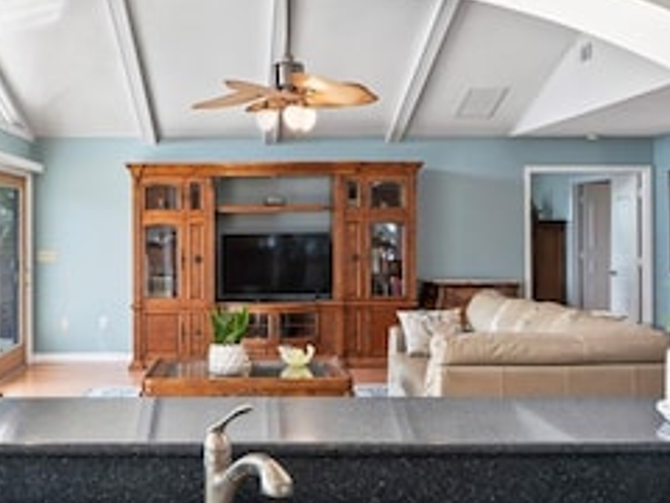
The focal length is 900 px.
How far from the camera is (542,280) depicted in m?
10.5

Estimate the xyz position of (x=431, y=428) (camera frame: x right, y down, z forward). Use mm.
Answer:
(193, 365, 1902)

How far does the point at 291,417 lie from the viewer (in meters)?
1.96

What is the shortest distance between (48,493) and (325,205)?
22.8 feet

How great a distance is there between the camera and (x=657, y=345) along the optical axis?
4057mm

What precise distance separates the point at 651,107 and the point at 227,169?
366cm

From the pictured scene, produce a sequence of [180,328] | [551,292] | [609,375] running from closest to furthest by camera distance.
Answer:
[609,375] < [180,328] < [551,292]

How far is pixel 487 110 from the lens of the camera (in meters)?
8.22

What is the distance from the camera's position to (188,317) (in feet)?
27.3

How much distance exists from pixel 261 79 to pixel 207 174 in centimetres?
133

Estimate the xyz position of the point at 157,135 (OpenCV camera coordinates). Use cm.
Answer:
(-170, -111, 840)

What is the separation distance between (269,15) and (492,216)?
355cm

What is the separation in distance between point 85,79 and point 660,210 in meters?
5.58

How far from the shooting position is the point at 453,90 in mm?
7744

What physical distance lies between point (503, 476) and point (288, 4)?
16.4 feet

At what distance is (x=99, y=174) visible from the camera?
852cm

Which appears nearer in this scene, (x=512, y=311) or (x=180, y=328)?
(x=512, y=311)

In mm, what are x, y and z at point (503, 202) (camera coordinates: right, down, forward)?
(1628, -490, 9014)

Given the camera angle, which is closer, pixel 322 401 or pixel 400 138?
pixel 322 401

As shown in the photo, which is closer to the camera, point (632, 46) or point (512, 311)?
point (632, 46)

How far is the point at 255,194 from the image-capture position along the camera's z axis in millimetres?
8646

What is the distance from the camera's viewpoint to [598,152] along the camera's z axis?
30.0 ft

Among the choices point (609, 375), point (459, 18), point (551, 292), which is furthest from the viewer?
point (551, 292)
